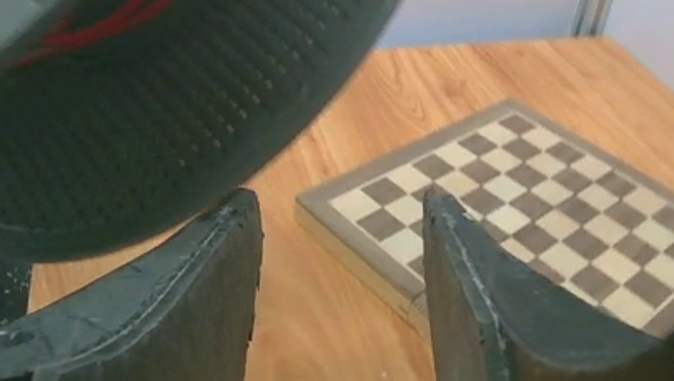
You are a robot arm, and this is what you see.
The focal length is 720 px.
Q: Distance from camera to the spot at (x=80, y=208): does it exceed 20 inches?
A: No.
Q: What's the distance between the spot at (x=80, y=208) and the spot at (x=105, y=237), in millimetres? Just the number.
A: 12
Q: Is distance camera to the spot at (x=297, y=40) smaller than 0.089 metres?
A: No.
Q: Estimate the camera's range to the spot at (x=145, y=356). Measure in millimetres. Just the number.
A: 78
